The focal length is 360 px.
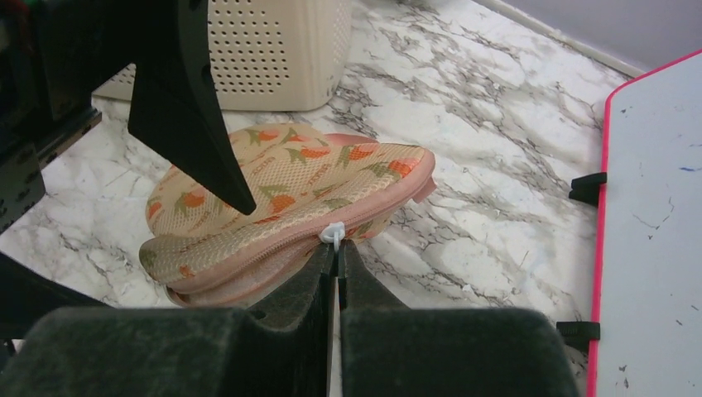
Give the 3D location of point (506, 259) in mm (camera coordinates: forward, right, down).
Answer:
(336, 143, 55)

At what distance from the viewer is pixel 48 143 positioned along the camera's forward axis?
141 millimetres

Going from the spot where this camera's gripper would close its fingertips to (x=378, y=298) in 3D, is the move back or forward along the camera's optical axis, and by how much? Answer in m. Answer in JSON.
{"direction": "back", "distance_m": 0.065}

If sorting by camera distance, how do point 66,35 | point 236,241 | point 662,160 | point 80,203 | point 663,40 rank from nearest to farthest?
point 66,35 → point 236,241 → point 662,160 → point 80,203 → point 663,40

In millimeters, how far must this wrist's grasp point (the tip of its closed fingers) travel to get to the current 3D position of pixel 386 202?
27

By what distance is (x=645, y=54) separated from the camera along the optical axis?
480 millimetres

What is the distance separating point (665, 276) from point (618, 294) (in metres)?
0.032

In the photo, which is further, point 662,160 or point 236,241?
point 662,160

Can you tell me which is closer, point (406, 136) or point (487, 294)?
point (487, 294)

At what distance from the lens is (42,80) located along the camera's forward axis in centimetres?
10.7

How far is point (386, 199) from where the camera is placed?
15.2 cm

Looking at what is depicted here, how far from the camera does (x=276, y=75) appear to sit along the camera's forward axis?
1.251 ft

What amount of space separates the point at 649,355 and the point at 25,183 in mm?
354

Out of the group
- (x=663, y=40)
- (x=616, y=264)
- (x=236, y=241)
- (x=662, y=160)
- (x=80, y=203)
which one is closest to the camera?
(x=236, y=241)

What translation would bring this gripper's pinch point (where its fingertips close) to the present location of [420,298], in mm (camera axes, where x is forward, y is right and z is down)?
(166, 66, 67)

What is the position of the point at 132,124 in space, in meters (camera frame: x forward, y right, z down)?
(0.174, -0.108, -0.038)

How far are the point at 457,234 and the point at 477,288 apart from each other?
5.5 centimetres

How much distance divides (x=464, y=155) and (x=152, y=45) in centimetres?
33.6

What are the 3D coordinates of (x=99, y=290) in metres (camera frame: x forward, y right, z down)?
(0.316, -0.227, 0.080)

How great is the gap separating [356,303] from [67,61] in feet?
0.377

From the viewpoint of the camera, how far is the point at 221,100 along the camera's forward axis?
41.1 cm

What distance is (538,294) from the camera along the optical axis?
31.7 centimetres

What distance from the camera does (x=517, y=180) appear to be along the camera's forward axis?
38.4cm

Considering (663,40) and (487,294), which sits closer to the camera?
(487,294)

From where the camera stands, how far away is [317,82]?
39.3 centimetres

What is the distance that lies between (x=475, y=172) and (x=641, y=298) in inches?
7.19

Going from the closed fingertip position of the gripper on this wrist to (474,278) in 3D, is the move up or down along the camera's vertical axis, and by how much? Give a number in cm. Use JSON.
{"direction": "down", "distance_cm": 5.2}
